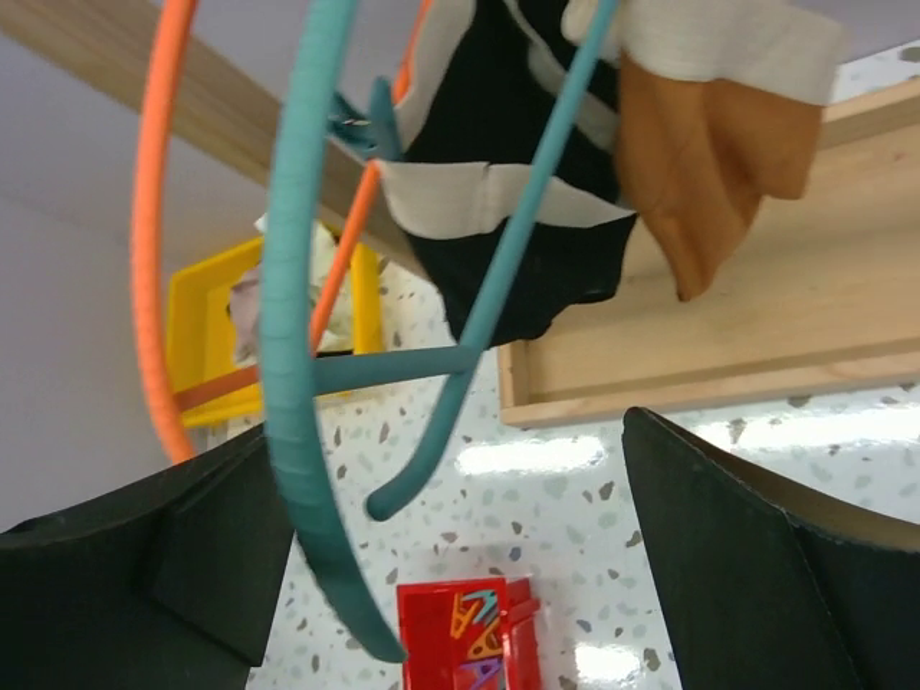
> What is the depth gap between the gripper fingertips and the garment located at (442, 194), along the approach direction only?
0.128 m
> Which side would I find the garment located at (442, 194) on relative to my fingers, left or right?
Left
